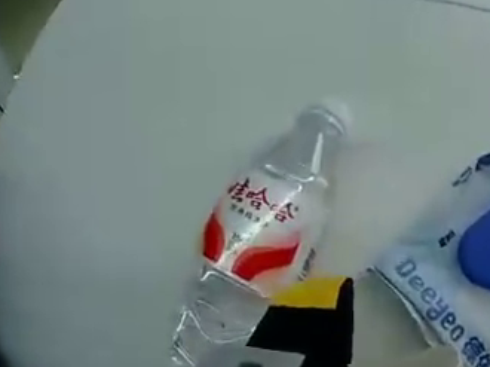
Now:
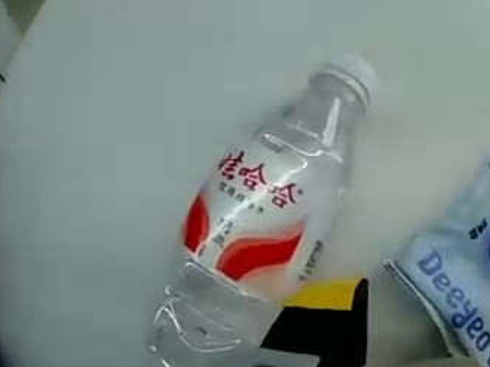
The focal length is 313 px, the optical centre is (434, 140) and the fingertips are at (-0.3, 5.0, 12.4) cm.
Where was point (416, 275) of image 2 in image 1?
[394, 277]
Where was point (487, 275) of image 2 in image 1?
[457, 277]
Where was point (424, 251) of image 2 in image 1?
[400, 257]
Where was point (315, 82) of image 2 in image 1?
[302, 121]
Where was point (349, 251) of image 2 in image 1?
[335, 259]
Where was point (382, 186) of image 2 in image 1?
[361, 204]
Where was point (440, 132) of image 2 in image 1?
[409, 157]
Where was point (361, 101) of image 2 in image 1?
[341, 134]
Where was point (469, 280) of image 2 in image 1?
[441, 281]
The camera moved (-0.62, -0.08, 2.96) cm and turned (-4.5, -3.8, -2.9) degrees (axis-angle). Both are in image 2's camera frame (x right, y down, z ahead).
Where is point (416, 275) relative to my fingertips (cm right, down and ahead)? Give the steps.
In image 1: (394, 277)
Lens distortion: too large to triangulate
Estimated depth ≈ 13.0 cm
Right of the camera ≈ -0.8 cm
Down from the camera ≈ 6.0 cm
From the fingertips = (right, down, depth) - fingertips = (-0.8, 6.0, 13.0) - (-0.3, 5.0, 12.4) = (-0.5, 1.0, 0.6) cm
Would the fingertips close on that exact spot? maybe
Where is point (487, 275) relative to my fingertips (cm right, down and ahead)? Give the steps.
In image 1: (457, 277)
Lens distortion: large, but it has little effect on this depth
Corrected for the turn = (457, 277) rotated by (4.5, 3.8, 2.9) degrees = (471, 251)
Disparity in y = 251 - 275 = -24 px
Pixels from centre = 251 - 140 = 111 px
Depth = (focal length * move down - pixels from centre * move ahead) / disparity = (313 * (-0.08) - 111 * 2.96) / (-24) = (-25.04 - 328.56) / (-24) = -353.6 / (-24) = 14.7 cm
Right of the camera ≈ 2.7 cm
Down from the camera ≈ 6.9 cm
From the fingertips = (right, down, depth) - fingertips = (2.7, 6.9, 14.7) - (-0.3, 5.0, 12.4) = (3.0, 1.9, 2.3) cm
Would the fingertips close on that exact spot? no
